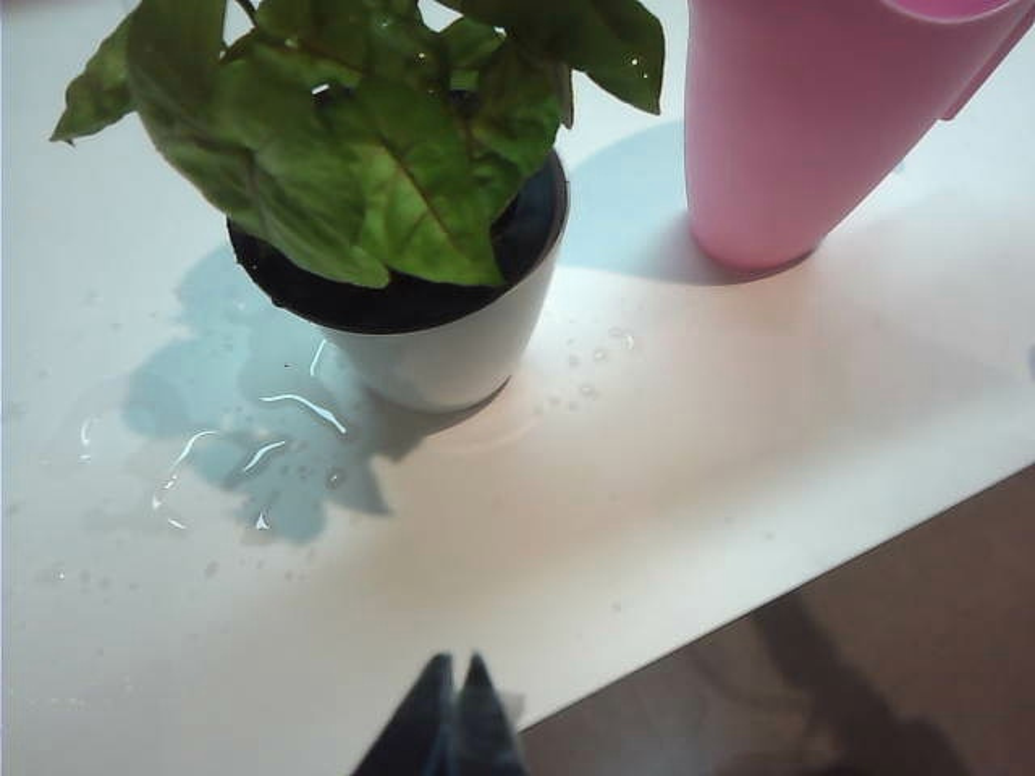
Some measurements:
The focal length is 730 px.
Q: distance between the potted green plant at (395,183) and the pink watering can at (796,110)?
Looks like 7.8 inches.
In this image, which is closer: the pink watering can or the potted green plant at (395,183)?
Closer: the potted green plant
